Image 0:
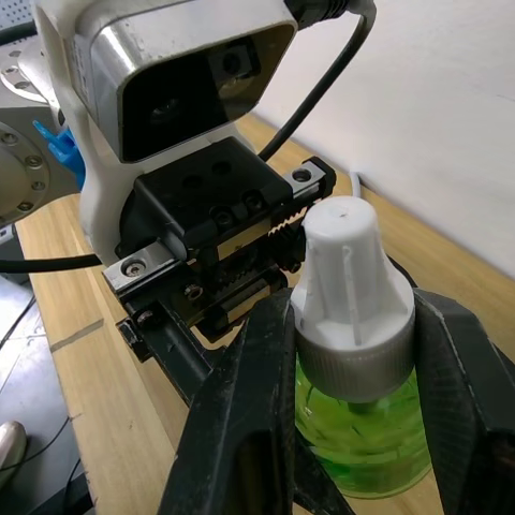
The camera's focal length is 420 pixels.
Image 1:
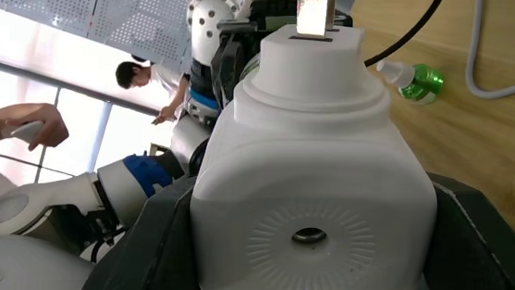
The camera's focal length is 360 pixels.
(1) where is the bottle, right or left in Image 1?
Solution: Right.
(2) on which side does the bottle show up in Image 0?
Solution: Right.
